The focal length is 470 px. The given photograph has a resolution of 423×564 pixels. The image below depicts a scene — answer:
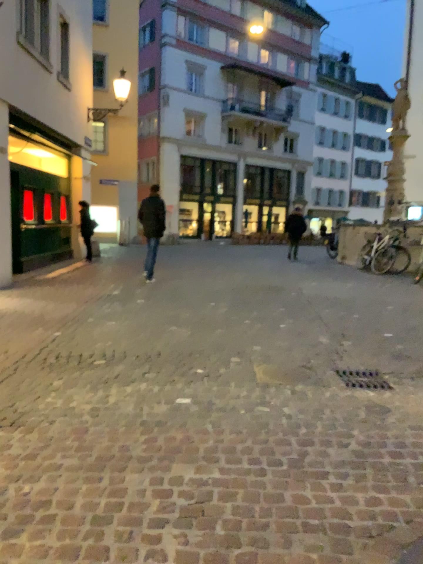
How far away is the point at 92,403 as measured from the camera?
3225mm

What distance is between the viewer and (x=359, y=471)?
237 cm

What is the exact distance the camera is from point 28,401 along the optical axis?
129 inches

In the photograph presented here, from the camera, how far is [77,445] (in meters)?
2.63

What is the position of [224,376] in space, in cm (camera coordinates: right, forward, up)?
(11, 379, -82)

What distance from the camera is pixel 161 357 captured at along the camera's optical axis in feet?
14.1

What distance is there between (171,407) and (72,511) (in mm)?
1166

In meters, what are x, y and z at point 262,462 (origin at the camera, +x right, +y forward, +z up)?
(0.27, 2.44, -0.97)

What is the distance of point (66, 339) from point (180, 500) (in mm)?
3030

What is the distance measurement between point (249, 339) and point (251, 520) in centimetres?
294

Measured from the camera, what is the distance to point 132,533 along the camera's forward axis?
1.91 meters

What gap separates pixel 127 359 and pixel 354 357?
6.87 feet

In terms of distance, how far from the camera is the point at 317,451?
257 cm

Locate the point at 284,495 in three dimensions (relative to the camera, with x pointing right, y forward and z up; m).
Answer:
(0.34, 2.16, -1.01)

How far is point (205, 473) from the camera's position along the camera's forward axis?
234 centimetres

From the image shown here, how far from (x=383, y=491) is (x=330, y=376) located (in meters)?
1.65

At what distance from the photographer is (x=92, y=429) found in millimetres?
2820
